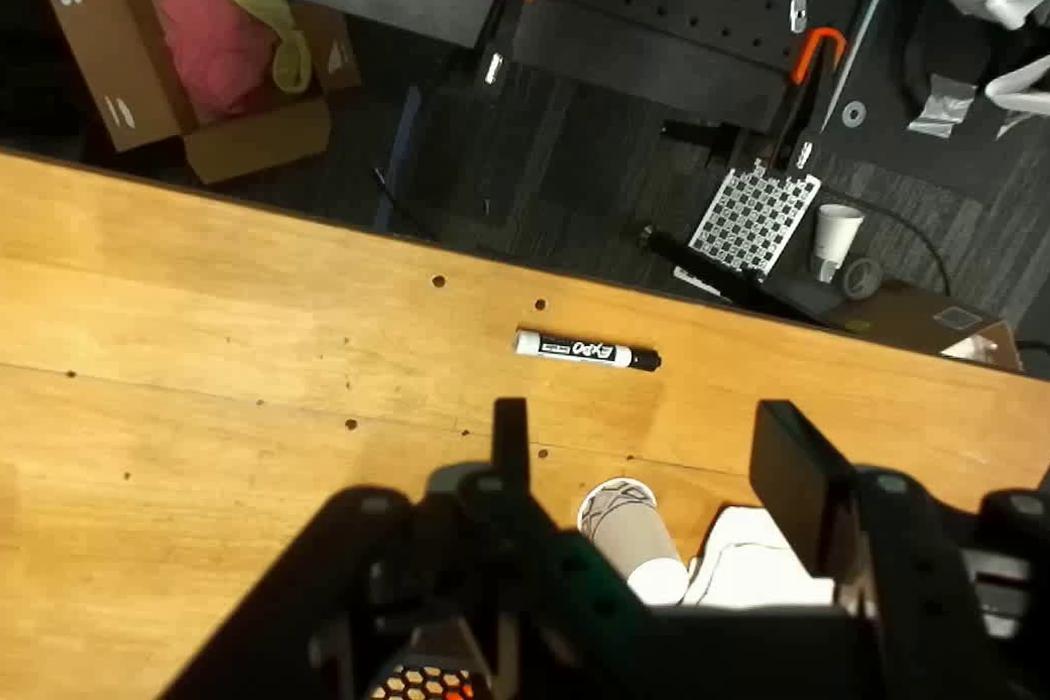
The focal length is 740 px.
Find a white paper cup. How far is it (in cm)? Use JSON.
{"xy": [620, 521], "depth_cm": 59.9}
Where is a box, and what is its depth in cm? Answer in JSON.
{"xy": [105, 2], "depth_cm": 99.7}
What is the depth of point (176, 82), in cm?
111.6
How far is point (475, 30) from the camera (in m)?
0.492
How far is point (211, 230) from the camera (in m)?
0.502
